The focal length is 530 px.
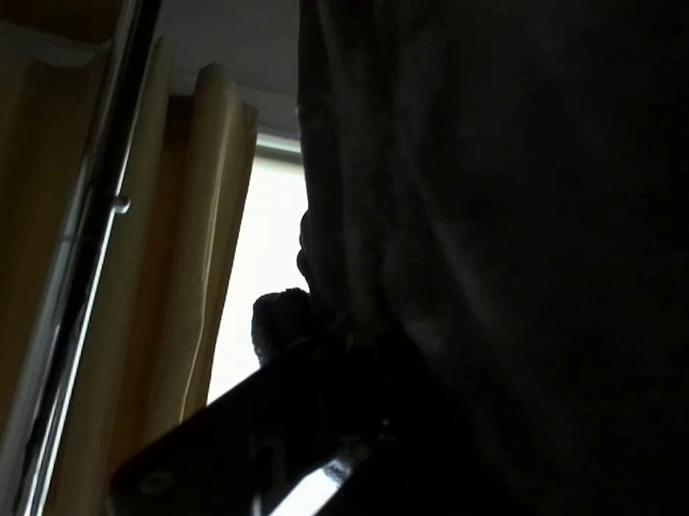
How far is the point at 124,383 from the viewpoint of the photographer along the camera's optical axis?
3.203 feet

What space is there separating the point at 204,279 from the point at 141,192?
218mm

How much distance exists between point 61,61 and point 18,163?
267 mm

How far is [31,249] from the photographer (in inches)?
38.62

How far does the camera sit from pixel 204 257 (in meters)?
1.076

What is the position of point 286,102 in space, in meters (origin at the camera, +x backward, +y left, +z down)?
(-1.368, 0.152, -0.407)

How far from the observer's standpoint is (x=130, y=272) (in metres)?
0.995

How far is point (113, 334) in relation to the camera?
94.1 cm

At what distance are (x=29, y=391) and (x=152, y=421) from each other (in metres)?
0.750

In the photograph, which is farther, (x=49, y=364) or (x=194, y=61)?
(x=194, y=61)

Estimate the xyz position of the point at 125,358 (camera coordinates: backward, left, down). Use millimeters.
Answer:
(-975, 415, 191)

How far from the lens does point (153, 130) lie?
1091mm

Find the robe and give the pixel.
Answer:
[501, 216]

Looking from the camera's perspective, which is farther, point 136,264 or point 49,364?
point 136,264

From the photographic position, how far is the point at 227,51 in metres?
1.364

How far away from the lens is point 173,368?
977 mm

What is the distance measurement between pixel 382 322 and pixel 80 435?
0.916m

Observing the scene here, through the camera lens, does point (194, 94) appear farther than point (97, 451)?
Yes
